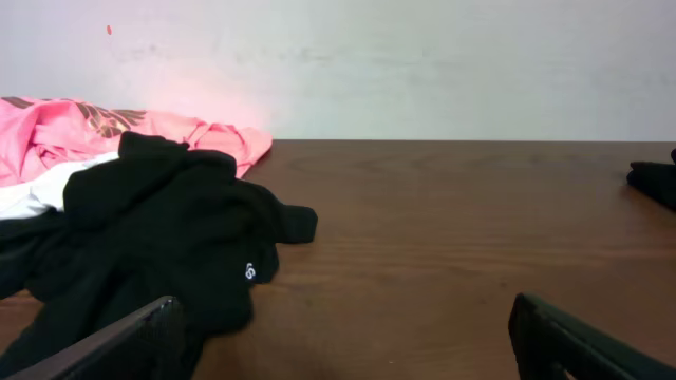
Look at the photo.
* **lateral correction for the small white logo located at x=249, y=273:** left
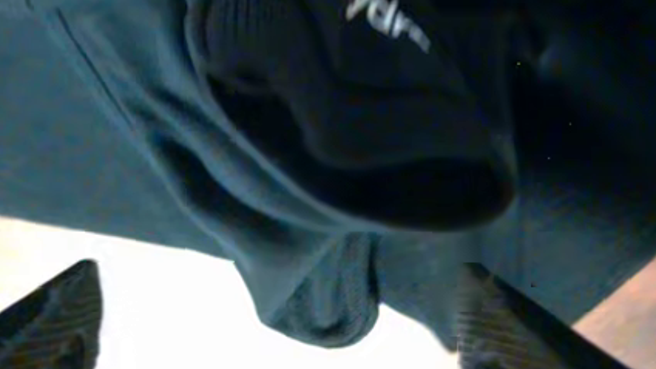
* **lateral correction for the garment located at x=3, y=91:** left
